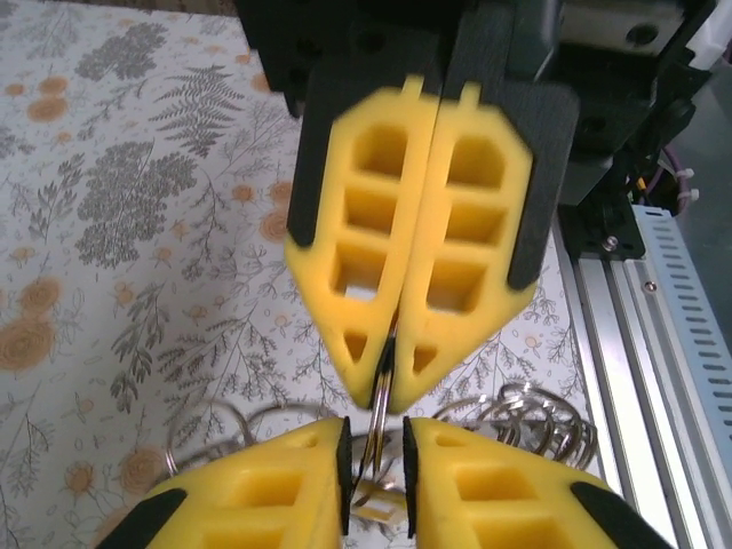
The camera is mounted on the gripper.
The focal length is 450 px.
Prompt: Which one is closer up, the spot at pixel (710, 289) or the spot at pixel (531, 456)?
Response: spot at pixel (531, 456)

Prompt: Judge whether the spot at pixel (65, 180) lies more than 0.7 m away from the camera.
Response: no

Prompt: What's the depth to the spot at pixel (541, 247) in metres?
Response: 0.085

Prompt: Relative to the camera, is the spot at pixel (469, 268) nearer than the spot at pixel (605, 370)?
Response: yes

